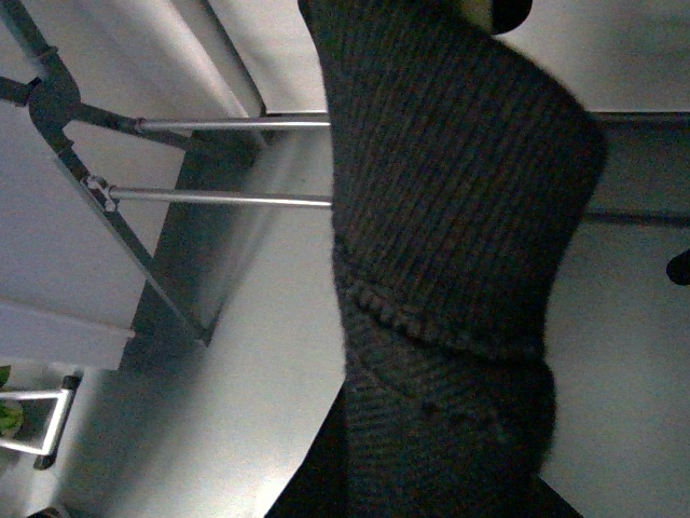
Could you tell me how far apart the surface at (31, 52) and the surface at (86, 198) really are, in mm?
262 mm.
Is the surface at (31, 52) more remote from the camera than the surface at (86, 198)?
No.
